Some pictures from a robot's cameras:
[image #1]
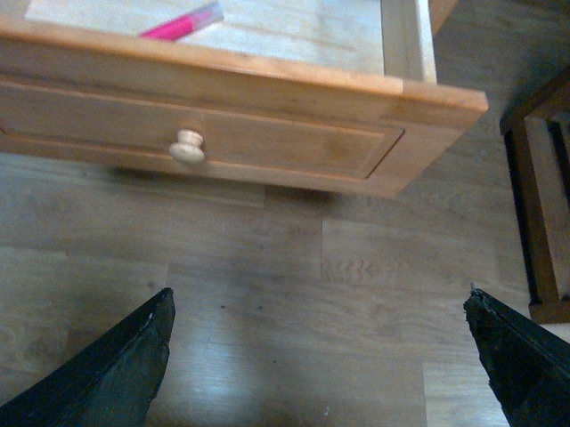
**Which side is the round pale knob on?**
Left

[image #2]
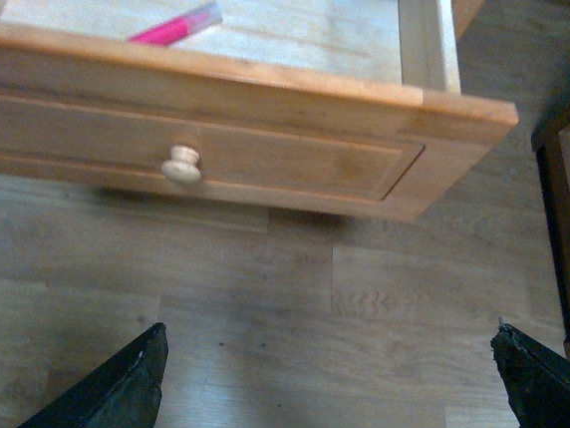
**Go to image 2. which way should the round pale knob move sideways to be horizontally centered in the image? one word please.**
Right

